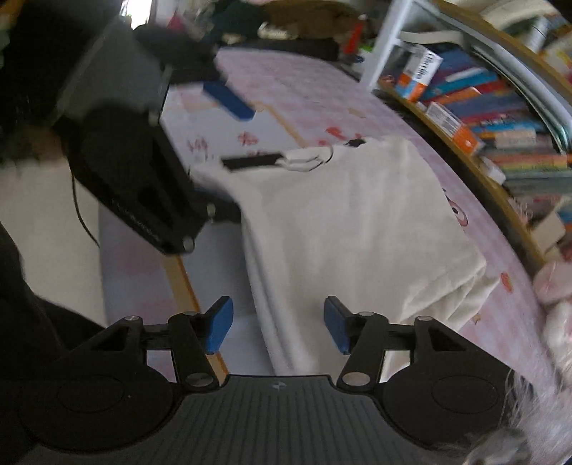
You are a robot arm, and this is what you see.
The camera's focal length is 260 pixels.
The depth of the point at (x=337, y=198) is 25 centimetres.
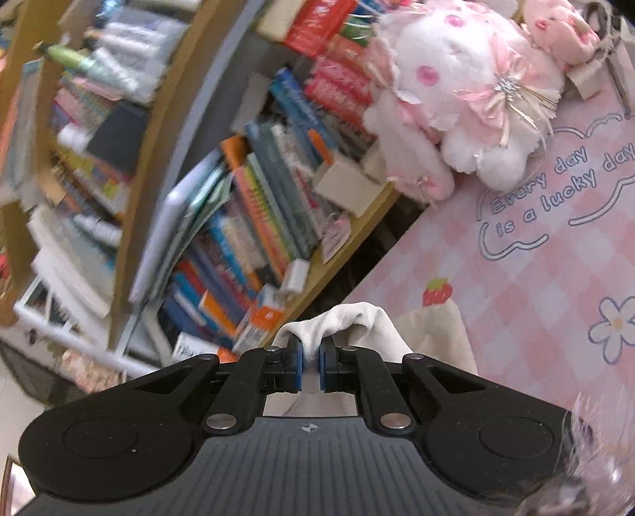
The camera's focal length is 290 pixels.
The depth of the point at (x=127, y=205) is 33 centimetres.
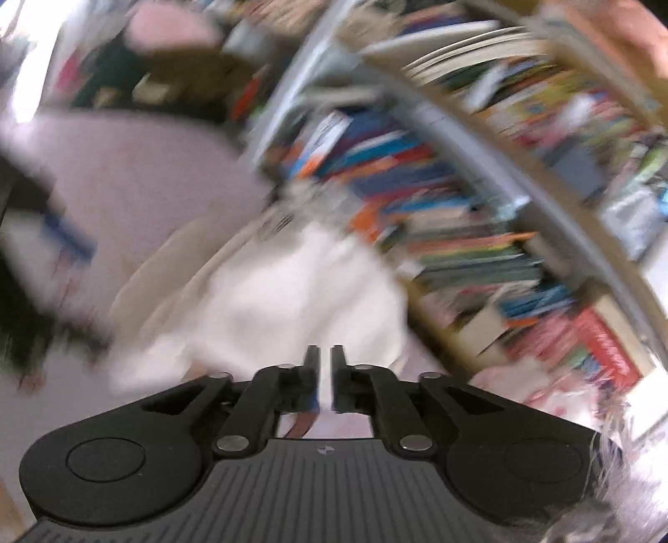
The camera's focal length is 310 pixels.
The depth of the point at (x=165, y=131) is 53 centimetres.
